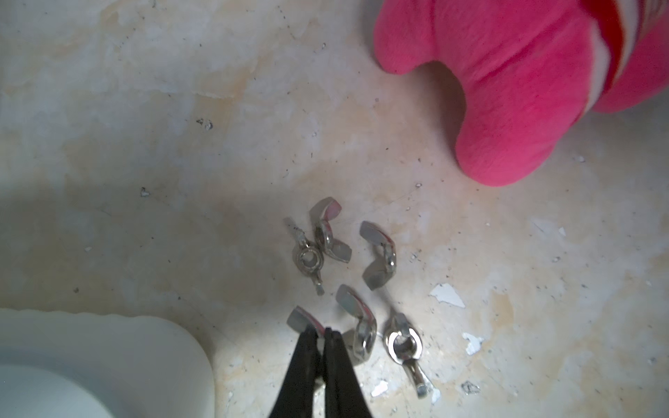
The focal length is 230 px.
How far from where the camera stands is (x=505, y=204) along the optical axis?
139 millimetres

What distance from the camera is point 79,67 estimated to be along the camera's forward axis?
147 mm

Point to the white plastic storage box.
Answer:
(108, 336)

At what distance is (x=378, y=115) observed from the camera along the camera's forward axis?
144 millimetres

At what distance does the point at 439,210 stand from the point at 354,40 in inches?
4.40

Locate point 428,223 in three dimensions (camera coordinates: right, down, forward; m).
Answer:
(0.060, 0.008, 0.138)

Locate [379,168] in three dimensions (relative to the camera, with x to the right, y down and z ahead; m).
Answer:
(0.032, -0.023, 0.141)

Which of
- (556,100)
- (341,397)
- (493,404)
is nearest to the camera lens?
(341,397)

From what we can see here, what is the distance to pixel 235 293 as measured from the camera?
0.14 meters

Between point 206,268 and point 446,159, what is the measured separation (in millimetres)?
156

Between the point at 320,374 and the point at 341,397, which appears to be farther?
the point at 320,374

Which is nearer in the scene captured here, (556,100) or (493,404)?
(556,100)

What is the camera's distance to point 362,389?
13.2cm

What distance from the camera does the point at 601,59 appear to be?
0.08 m

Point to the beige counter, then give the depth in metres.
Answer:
(181, 145), 0.143 metres

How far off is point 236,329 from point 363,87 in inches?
6.13

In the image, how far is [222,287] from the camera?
137mm

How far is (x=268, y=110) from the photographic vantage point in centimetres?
14.4
